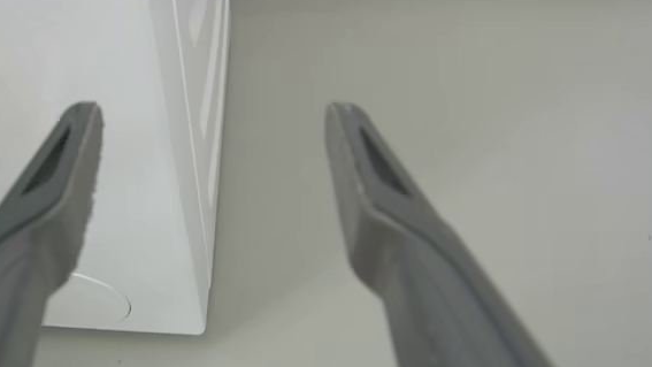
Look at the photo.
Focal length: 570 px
### What's the depth of the surface at (554, 180) in this frame? Measure in cm. Reply in plain English.
About 68.3 centimetres from the camera.

### is the camera less than 3.7 centimetres away from the surface at (413, 203)
Write 1 for yes and 0 for no.
0

### Tell me the distance from the camera to the surface at (518, 124). Measure in cm. Reply in plain English.
Estimated at 73.0 centimetres.

### What distance is the surface at (546, 300) from the camera at? Measure in cm. Reply in plain English.
Its depth is about 59.3 centimetres.

### From the camera's point of view, is the surface at (413, 265) more than 4 centimetres away? Write 1 for yes and 0 for no.
1

### Estimate depth: the surface at (61, 14). Measure in cm. Reply in plain English.
22.7 centimetres or so.

### Tell me the distance from the viewpoint to the surface at (561, 35). Measure in cm. Reply in plain English.
Depth: 84.0 centimetres.

